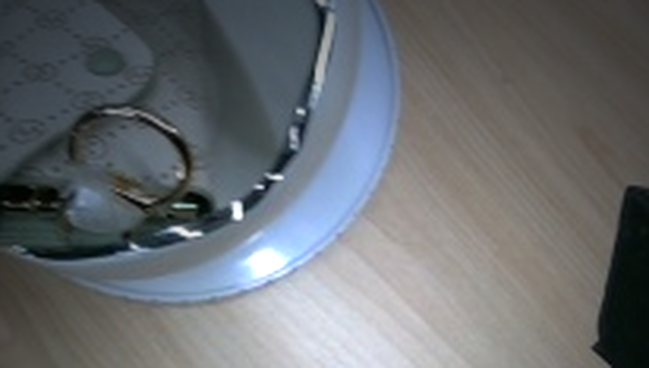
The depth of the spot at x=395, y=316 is 0.256 metres.
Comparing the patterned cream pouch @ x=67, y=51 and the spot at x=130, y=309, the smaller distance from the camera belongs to the patterned cream pouch @ x=67, y=51.
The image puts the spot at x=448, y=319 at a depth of 0.260 metres.
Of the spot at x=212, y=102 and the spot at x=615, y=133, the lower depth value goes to the spot at x=212, y=102.
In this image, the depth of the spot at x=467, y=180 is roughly 0.276 metres.
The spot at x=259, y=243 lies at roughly 0.239 metres from the camera.
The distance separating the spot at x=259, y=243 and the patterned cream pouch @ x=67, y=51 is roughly 0.094 metres.
